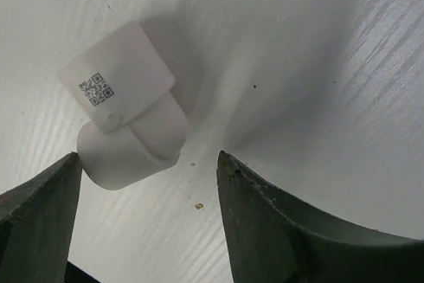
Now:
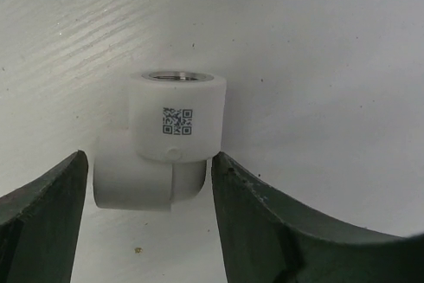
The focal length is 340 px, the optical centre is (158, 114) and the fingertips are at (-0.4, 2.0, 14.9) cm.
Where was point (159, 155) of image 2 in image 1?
[106, 124]
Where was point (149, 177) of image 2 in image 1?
[120, 147]
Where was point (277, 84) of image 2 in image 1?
out of view
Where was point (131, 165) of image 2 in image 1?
[102, 142]
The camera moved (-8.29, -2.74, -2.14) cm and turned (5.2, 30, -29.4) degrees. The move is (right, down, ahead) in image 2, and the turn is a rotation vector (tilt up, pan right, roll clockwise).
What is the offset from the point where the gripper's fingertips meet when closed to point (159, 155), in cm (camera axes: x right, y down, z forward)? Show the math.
In image 1: (106, 124)
Lens distortion: small
Corrected for the turn = (106, 124) rotated by (-5.2, -30, 29.4) degrees = (-112, 73)
Parallax in x = -112 - 159 = -271 px
Pixels from centre = -112 - 158 = -270 px
Depth = (focal length * move right - pixels from centre * move ahead) / parallax = (340 * (-8.29) - (-270) * (-2.14)) / (-271) = (-2818.6 - 577.8) / (-271) = -3396.4 / (-271) = 12.5 cm
Right of the camera = (x - centre x) * depth / focal length = (159 - 158) * 12.5 / 340 = 0.0 cm
Down from the camera = (y - centre y) * depth / focal length = (155 - 114) * 12.5 / 340 = 1.5 cm
Offset = (right, down, depth) - fingertips = (0.0, 1.5, 12.5) - (-0.4, 2.0, 14.9) = (0.4, -0.5, -2.4) cm
Is that point where the fingertips would close? no
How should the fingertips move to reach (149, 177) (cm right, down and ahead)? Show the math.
In image 1: (120, 147)
Lens distortion: small
Corrected for the turn = (120, 147) rotated by (-5.2, -30, 29.4) degrees = (-110, 107)
Parallax in x = -110 - 149 = -259 px
Pixels from centre = -110 - 158 = -268 px
Depth = (focal length * move right - pixels from centre * move ahead) / parallax = (340 * (-8.29) - (-268) * (-2.14)) / (-259) = (-2818.6 - 573.52) / (-259) = -3392.12 / (-259) = 13.1 cm
Right of the camera = (x - centre x) * depth / focal length = (149 - 158) * 13.1 / 340 = -0.3 cm
Down from the camera = (y - centre y) * depth / focal length = (177 - 114) * 13.1 / 340 = 2.4 cm
Offset = (right, down, depth) - fingertips = (-0.3, 2.4, 13.1) - (-0.4, 2.0, 14.9) = (0.1, 0.4, -1.8) cm
Is that point where the fingertips would close? maybe
